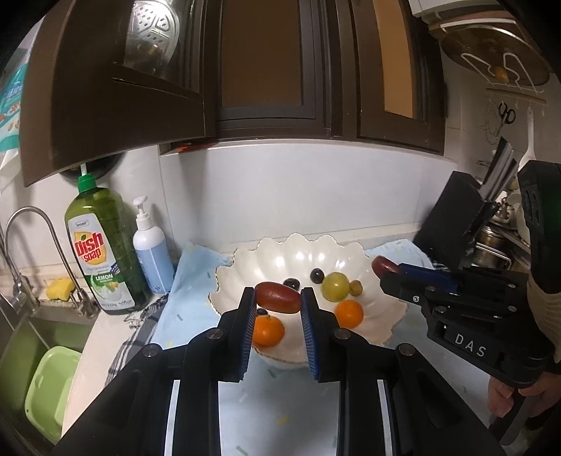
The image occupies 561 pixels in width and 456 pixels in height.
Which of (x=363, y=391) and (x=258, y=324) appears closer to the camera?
(x=363, y=391)

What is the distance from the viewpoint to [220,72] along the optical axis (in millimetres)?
386

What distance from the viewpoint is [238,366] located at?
0.226ft

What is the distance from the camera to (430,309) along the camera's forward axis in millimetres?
98

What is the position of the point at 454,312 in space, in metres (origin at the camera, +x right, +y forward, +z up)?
(0.095, 0.081, -0.040)

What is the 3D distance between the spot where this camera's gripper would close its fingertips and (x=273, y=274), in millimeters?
271

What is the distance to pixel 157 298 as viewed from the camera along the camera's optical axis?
0.347m

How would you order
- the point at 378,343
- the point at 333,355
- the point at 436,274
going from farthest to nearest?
the point at 378,343 → the point at 436,274 → the point at 333,355

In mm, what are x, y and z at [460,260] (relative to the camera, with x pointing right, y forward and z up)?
(406, 351, -48)

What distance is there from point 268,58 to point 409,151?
0.426 meters

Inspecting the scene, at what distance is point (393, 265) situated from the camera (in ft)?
0.521

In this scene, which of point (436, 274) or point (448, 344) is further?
point (436, 274)

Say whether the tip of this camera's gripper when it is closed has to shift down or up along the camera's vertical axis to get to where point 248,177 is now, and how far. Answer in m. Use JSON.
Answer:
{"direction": "up", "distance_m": 0.144}

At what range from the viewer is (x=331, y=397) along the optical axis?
19.9 centimetres

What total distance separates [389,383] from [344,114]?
50.2 centimetres

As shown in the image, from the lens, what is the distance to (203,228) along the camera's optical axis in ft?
1.305

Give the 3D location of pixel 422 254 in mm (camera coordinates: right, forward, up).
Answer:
(337, 420, -37)

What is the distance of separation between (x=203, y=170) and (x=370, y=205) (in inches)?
14.23

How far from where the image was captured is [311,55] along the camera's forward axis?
1.305 ft

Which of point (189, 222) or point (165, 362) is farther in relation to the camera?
point (189, 222)

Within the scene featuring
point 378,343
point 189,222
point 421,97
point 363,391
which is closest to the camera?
point 363,391

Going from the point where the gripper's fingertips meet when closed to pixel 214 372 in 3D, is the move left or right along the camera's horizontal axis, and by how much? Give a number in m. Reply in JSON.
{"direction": "left", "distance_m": 0.022}

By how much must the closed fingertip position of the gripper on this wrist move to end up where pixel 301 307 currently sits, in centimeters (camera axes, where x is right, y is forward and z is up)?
(1.3, -1.6, -0.3)

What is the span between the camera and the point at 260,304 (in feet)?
0.398

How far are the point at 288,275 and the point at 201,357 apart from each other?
1.130 feet

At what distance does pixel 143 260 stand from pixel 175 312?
4.12 inches

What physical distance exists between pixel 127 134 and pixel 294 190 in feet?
1.040
